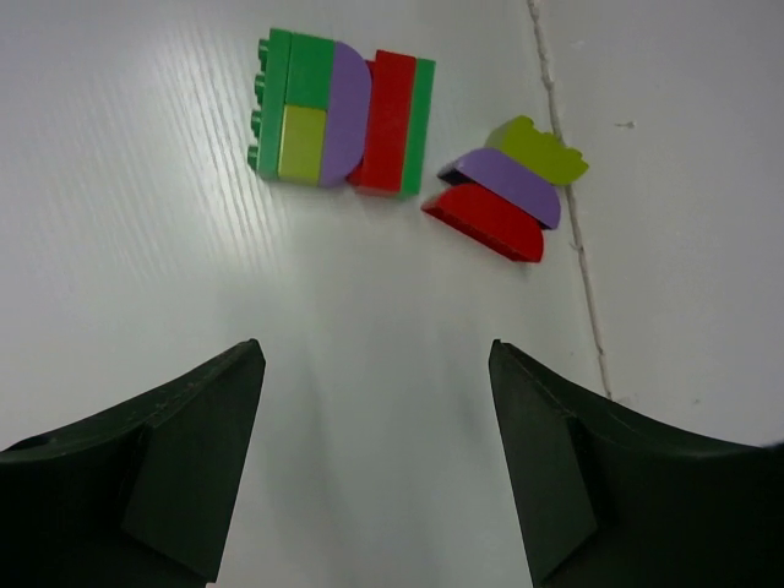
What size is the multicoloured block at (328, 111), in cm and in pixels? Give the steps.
Actual size ≈ 7.8 cm
Edges: (258, 102), (427, 124)
Apparent size = sqrt((427 - 258)^2 + (124 - 102)^2) = 170 px
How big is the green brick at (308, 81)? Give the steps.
Actual size ≈ 3.1 cm
Edges: (306, 106), (313, 37)
Apparent size = sqrt((313 - 306)^2 + (106 - 37)^2) = 69 px
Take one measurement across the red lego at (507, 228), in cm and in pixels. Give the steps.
Actual size ≈ 6.0 cm
Edges: (443, 193), (543, 249)
Apparent size = sqrt((543 - 443)^2 + (249 - 193)^2) = 115 px
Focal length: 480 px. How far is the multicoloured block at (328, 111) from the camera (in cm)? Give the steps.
Depth = focal length * actual size / apparent size = 480 * 7.8 / 170 = 22.0 cm
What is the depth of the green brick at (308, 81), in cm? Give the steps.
Depth = focal length * actual size / apparent size = 480 * 3.1 / 69 = 21.6 cm
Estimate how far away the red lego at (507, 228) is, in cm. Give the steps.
Depth = focal length * actual size / apparent size = 480 * 6.0 / 115 = 25.0 cm
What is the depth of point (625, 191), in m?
0.28
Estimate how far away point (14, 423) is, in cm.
23.4
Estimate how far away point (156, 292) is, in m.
0.24
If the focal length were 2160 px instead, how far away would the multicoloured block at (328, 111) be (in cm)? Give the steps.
Depth = focal length * actual size / apparent size = 2160 * 7.8 / 170 = 99.1 cm
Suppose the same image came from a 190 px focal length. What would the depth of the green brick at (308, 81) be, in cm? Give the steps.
Depth = focal length * actual size / apparent size = 190 * 3.1 / 69 = 8.5 cm
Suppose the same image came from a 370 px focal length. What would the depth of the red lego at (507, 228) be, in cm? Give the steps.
Depth = focal length * actual size / apparent size = 370 * 6.0 / 115 = 19.3 cm
